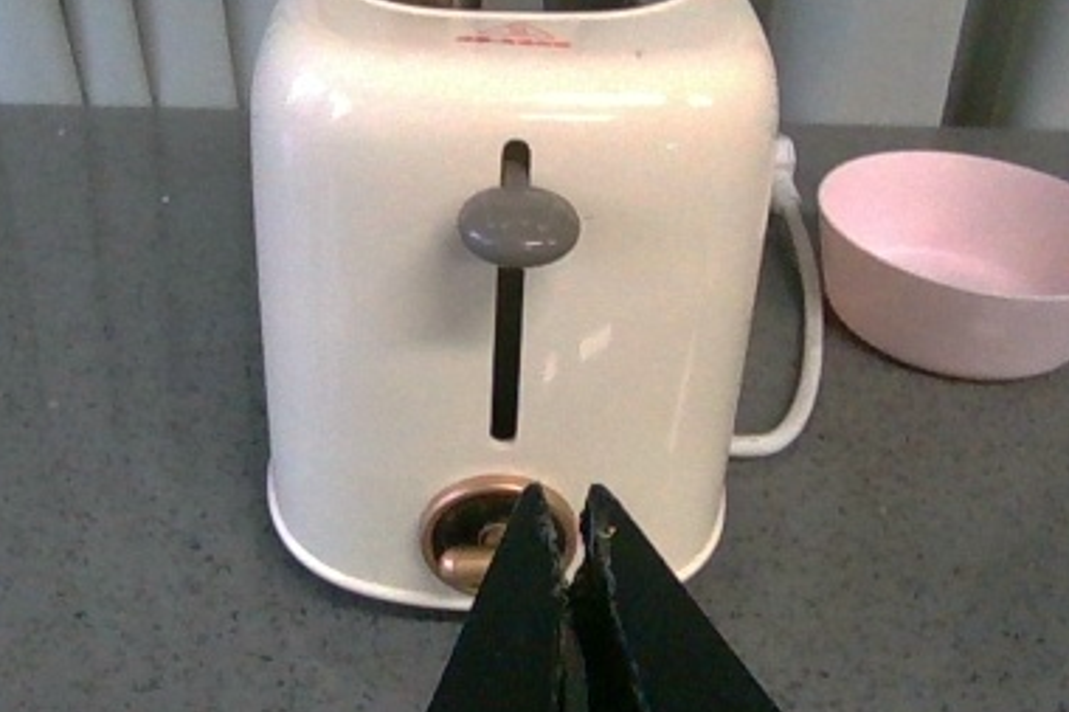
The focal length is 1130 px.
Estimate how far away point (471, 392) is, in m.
0.26
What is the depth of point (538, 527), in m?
0.09
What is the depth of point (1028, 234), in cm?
46.5
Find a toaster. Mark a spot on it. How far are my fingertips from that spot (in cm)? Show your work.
Where the fingertips would meet: pixel (539, 503), depth ≈ 10.2 cm
Toaster: pixel (513, 187), depth ≈ 22.8 cm
Forward = object depth - fingertip depth = 22.8 - 10.2 = 12.6 cm
Right of the fingertips ≈ 0.6 cm
Down from the fingertips ≈ -3.7 cm
Straight-line distance = √(forward² + right² + down²) = √(12.6² + 0.6² + (-3.7)²) = 13.1 cm
